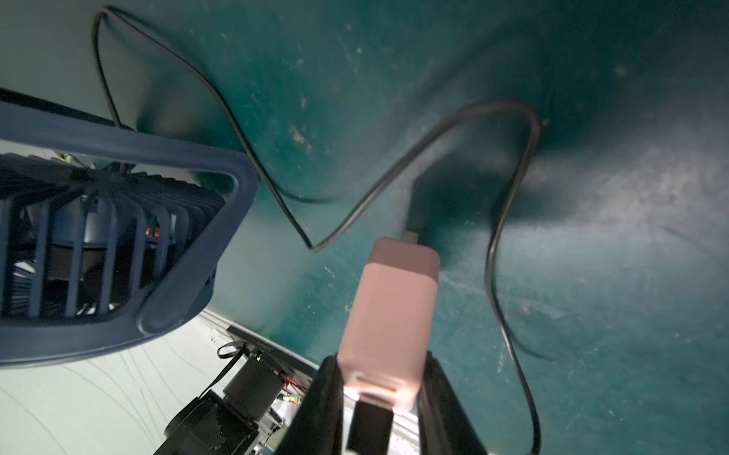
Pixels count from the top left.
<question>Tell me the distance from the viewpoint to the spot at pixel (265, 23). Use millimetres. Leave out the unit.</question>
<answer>110</answer>
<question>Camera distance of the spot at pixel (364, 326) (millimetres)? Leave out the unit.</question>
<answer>86</answer>
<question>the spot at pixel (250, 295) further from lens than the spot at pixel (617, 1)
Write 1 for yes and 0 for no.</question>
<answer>1</answer>
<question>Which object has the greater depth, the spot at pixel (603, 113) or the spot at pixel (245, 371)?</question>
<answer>spot at pixel (245, 371)</answer>
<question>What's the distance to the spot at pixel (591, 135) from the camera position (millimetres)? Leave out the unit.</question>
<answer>76</answer>
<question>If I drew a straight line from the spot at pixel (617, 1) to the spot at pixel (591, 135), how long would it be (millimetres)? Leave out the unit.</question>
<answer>29</answer>
